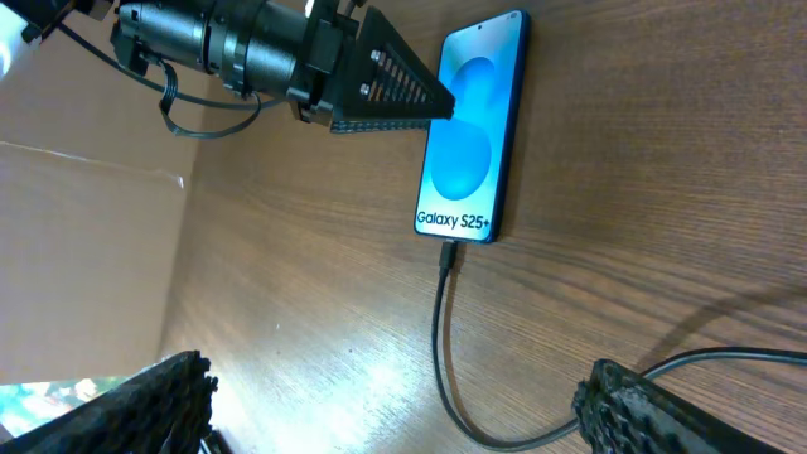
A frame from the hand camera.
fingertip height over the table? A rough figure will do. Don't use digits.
sixteen centimetres
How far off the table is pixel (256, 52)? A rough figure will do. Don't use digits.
fourteen centimetres
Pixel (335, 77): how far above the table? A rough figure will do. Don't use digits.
eleven centimetres
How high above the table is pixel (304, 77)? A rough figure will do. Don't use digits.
twelve centimetres
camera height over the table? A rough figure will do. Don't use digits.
twenty-three centimetres
